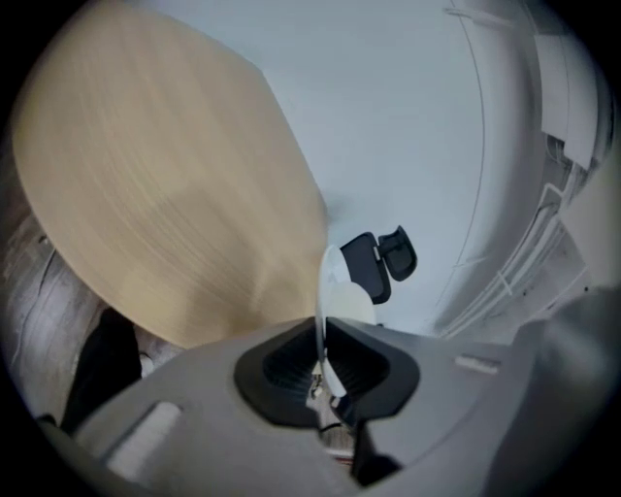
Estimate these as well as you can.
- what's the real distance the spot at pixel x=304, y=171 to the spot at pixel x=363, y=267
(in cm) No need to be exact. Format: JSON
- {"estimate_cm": 62}
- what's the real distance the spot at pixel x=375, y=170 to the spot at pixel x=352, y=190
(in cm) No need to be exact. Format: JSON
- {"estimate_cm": 19}
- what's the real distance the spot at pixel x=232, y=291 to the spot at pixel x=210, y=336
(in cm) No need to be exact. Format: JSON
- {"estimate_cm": 7}
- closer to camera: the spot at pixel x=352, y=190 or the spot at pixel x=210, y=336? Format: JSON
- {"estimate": "spot at pixel x=210, y=336"}
